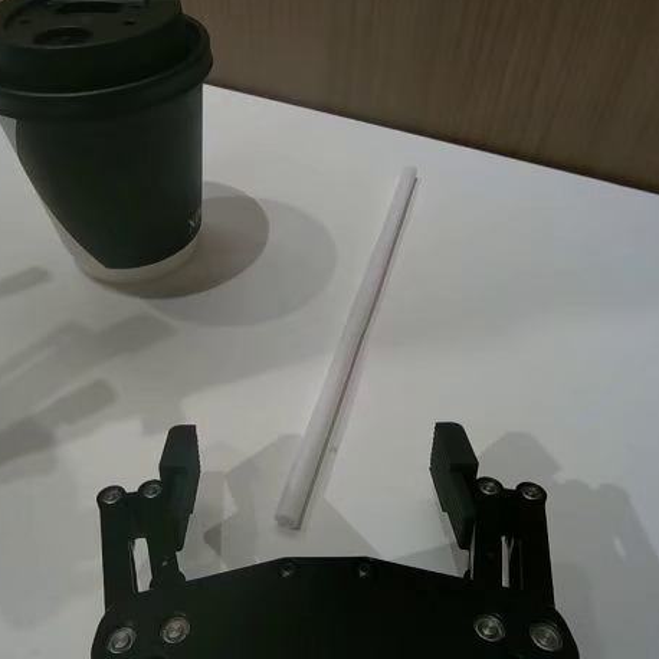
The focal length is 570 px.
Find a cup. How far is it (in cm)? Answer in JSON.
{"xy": [104, 140], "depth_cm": 19.7}
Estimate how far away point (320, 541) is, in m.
0.18
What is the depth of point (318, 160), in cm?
33.7
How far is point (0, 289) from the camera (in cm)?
26.1
